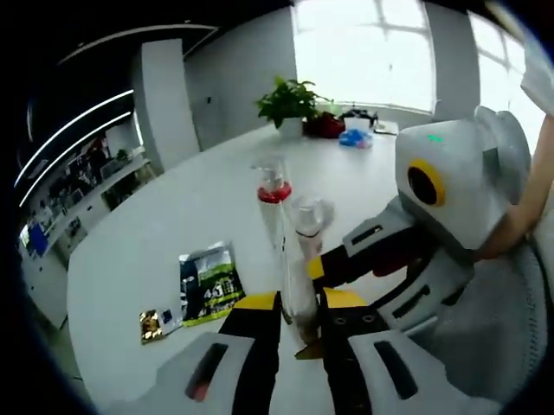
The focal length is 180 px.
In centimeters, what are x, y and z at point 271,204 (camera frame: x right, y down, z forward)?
(-2.8, -1.0, 22.4)

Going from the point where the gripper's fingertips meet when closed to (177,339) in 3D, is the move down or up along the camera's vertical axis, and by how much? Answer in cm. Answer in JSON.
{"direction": "down", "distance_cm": 13.6}

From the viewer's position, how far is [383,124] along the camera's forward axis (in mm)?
1247

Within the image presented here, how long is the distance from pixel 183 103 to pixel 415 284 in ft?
9.937

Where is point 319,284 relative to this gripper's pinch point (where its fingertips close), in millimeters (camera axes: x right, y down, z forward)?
(23, 6, 12)

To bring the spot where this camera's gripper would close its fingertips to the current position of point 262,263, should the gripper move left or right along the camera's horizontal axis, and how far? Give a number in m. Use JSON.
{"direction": "left", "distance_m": 0.050}

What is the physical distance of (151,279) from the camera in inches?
10.66

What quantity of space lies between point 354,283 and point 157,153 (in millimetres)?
2758

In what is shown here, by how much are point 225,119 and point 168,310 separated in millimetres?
3075

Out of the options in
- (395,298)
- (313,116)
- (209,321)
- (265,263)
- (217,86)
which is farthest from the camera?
(217,86)

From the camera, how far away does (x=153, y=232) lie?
0.403 meters

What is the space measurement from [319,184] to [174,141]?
2587mm

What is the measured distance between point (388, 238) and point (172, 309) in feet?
1.052

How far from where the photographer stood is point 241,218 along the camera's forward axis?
0.408 metres

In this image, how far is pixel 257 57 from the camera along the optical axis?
1841 millimetres

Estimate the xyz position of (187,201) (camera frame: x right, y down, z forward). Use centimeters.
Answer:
(-34.1, -3.5, 51.3)

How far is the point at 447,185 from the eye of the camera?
0.057 m

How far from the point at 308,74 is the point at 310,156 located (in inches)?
74.48

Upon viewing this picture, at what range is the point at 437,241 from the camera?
0.302 ft

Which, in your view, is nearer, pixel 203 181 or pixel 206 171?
pixel 203 181

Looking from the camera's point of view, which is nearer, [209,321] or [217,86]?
[209,321]

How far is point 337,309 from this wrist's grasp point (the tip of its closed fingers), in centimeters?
5.0

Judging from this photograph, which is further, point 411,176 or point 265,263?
point 265,263

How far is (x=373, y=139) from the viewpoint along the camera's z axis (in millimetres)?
855

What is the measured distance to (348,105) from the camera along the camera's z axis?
5.893 feet

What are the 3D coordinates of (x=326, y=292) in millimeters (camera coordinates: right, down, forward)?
(20, 50, 106)

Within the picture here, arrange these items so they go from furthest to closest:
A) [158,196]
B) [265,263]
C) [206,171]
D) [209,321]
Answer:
[206,171]
[158,196]
[265,263]
[209,321]
